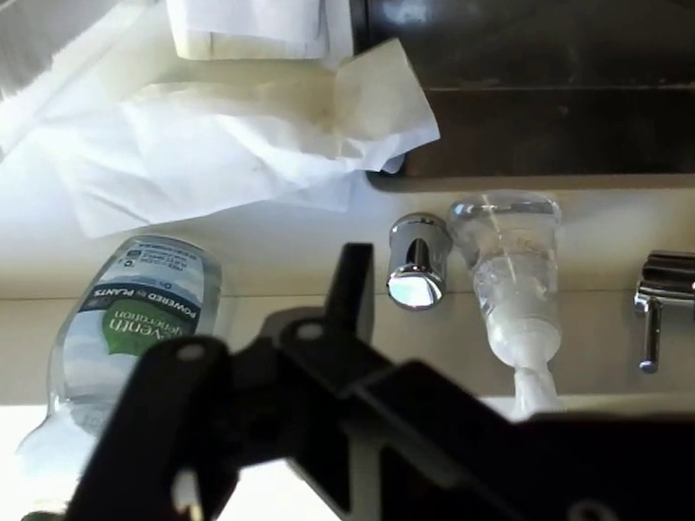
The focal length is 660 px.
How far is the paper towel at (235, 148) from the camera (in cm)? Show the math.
Actual span ~ 22.8 cm
Edges: (62, 180), (432, 112)
Apparent span = sqrt((432 - 62)**2 + (180 - 112)**2) = 376 px
Depth = focal length * actual span / apparent span = 660 * 22.8 / 376 = 40.0 cm
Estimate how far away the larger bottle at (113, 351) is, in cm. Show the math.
Actual span ~ 17.6 cm
Edges: (18, 466), (199, 248)
Apparent span = sqrt((199 - 18)**2 + (466 - 248)**2) = 283 px
Depth = focal length * actual span / apparent span = 660 * 17.6 / 283 = 41.0 cm
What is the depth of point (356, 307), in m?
0.13
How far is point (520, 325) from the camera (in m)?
0.37
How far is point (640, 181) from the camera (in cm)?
47.9
